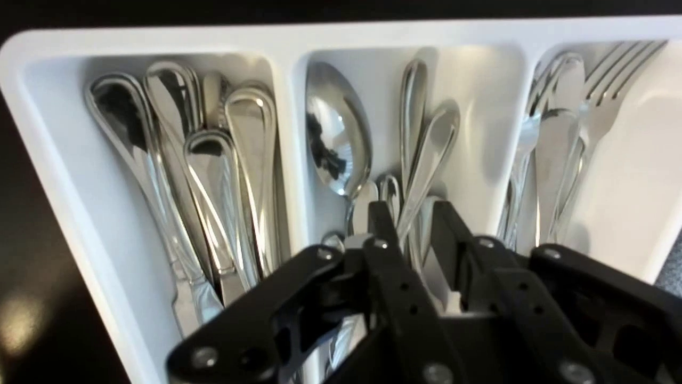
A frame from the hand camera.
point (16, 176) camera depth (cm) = 20.1
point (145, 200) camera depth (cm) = 21.0
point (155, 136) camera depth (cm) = 19.2
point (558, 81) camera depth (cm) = 18.8
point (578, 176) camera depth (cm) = 22.2
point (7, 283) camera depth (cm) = 23.2
